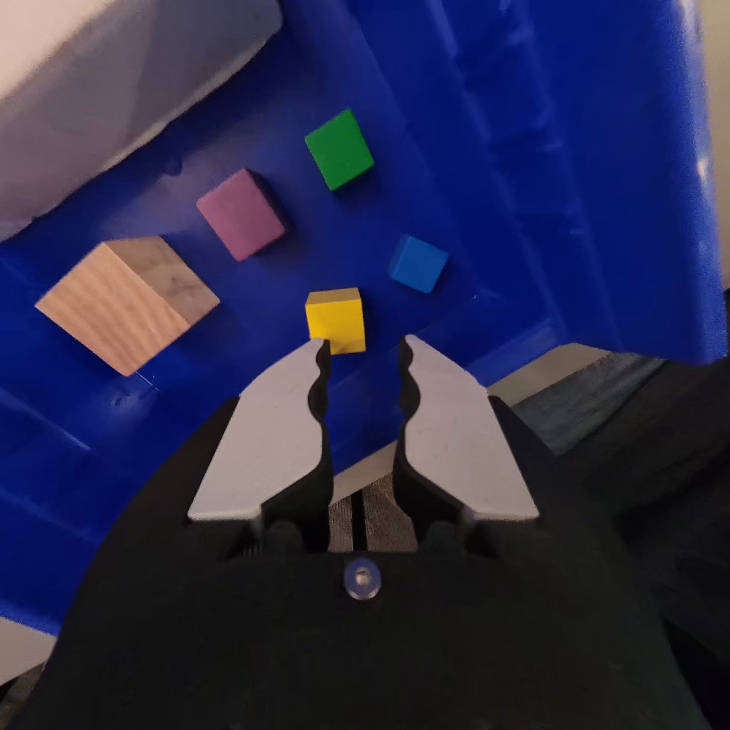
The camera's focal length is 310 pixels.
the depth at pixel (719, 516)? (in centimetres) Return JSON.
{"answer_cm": 21.5}
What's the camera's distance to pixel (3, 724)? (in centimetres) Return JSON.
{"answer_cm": 147.9}
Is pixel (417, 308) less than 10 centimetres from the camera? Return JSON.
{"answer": false}
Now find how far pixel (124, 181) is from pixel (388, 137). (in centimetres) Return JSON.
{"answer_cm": 11.5}
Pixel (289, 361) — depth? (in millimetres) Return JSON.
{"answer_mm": 109}
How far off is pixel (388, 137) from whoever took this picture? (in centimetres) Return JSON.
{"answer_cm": 13.3}
